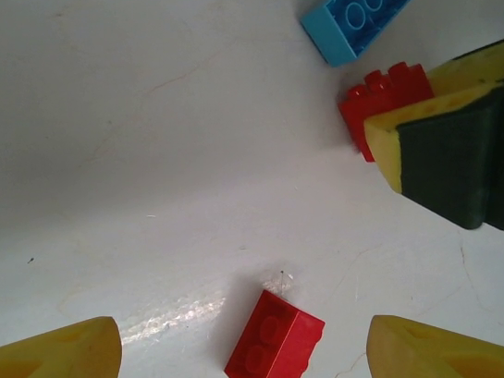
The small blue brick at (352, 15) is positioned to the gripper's right.
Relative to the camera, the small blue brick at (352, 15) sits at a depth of 0.184 meters.
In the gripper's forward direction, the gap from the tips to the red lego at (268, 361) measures 0.050 meters.
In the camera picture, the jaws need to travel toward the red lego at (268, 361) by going down.
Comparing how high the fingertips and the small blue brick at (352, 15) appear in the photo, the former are lower.
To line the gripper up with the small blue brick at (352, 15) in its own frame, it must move 0.077 meters up.
